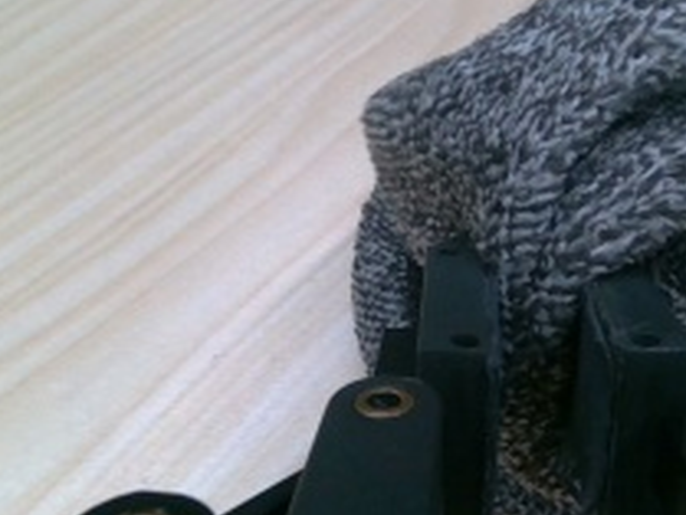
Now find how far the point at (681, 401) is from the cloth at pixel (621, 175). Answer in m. 0.029
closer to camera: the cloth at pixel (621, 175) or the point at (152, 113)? cloth at pixel (621, 175)
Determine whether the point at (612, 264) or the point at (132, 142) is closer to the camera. point at (612, 264)
